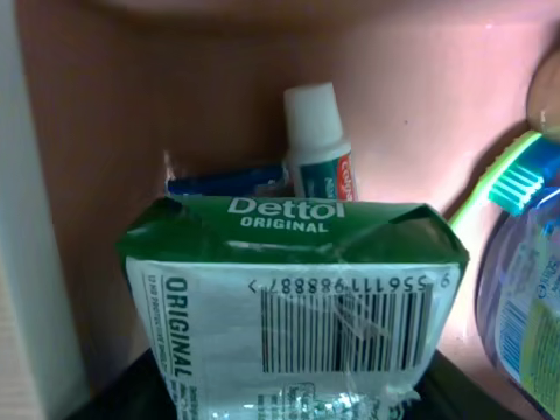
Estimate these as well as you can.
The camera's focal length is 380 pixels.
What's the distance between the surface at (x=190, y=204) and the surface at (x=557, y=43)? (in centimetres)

14.9

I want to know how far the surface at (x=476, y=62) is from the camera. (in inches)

5.4

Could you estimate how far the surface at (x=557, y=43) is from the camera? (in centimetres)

13.8

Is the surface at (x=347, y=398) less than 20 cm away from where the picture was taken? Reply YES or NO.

YES.

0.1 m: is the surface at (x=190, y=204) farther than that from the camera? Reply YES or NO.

NO.

